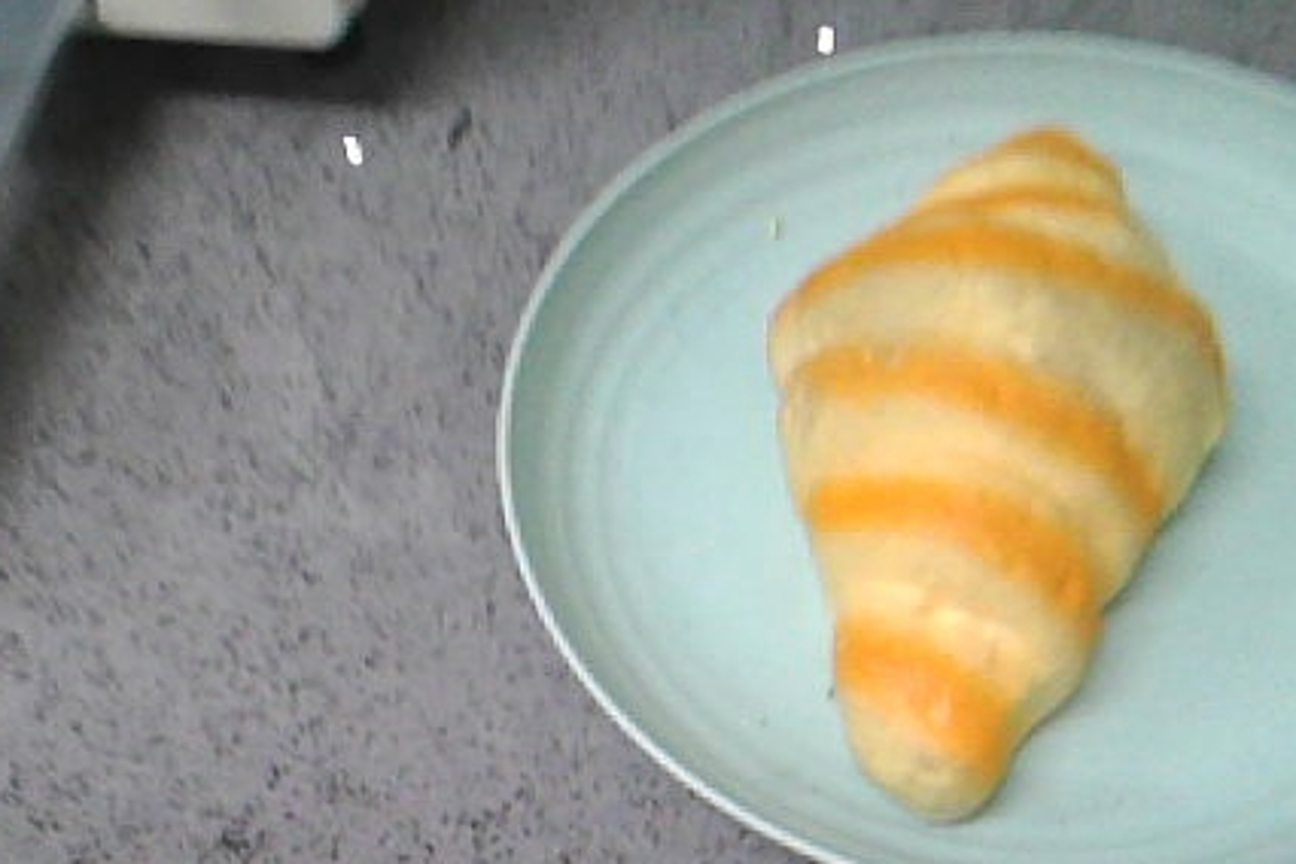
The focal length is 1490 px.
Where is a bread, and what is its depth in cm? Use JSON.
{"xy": [996, 436], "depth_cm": 25.9}
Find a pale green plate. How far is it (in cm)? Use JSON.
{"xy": [661, 530], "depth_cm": 30.7}
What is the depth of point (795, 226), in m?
0.335
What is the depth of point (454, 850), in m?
0.286
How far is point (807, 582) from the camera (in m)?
0.298
